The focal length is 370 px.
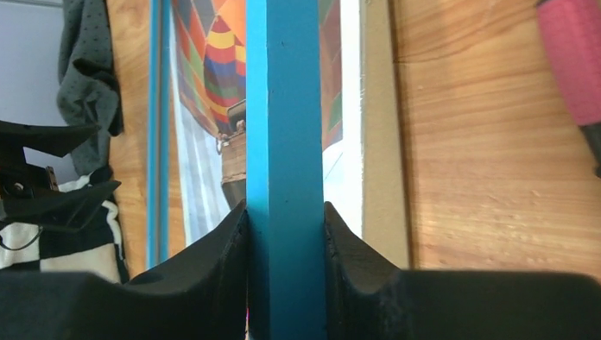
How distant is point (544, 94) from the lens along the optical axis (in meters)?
0.171

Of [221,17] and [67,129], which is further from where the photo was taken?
[67,129]

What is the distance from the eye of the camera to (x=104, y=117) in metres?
0.684

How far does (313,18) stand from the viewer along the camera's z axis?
125 mm

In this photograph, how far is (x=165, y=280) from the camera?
0.233 ft

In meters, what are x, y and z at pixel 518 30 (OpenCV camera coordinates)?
(0.105, -0.067, 0.175)

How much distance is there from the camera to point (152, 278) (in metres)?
0.074

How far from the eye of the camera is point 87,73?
626mm

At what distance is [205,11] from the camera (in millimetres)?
390

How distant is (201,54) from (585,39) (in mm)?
354

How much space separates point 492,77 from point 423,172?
0.066 meters

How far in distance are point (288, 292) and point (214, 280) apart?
4.1 cm

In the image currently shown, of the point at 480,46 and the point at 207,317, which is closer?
the point at 207,317

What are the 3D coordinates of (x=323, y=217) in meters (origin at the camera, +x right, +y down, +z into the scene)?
(0.007, 0.015, 0.119)

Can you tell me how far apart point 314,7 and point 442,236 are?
0.158 meters

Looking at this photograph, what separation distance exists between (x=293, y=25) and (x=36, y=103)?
3.146 ft

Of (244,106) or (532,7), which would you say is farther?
(244,106)

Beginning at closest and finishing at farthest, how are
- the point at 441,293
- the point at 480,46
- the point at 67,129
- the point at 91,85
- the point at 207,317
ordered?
the point at 441,293, the point at 207,317, the point at 480,46, the point at 67,129, the point at 91,85

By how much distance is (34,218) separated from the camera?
42.1 centimetres

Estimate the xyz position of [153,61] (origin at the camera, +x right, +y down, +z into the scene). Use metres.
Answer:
(-0.187, -0.138, 0.470)

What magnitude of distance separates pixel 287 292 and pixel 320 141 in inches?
1.89

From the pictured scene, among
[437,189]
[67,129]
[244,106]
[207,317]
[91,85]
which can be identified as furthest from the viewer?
[91,85]

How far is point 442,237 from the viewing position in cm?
22.3
